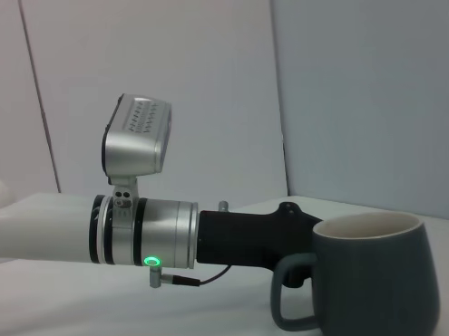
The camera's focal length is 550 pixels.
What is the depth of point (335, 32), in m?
0.838
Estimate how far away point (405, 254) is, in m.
0.387
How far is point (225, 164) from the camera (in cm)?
96.4
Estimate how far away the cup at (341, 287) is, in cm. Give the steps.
Physical size ~ 12.3 cm
Edge pixels: (271, 293), (436, 279)
Apparent size = sqrt((436 - 271)**2 + (293 - 279)**2) = 166 px
Depth = focal length * physical size / apparent size = 550 * 12.3 / 166 = 40.8 cm
